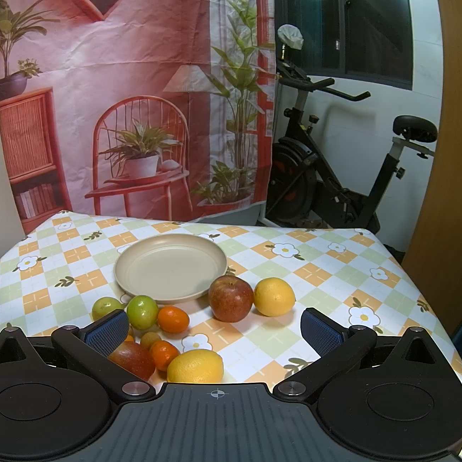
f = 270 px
Before the grasp: does the red apple at (231,297) fit within a 20 centimeters grip aperture? -> Yes
what depth is the beige plate at (172,268) at
Tell me briefly. -> Maybe 48.2 centimeters.
Let me check the distance from the red apple at (231,297) to the green fruit at (142,310). Tell me briefly. -> I get 12.1 centimeters.
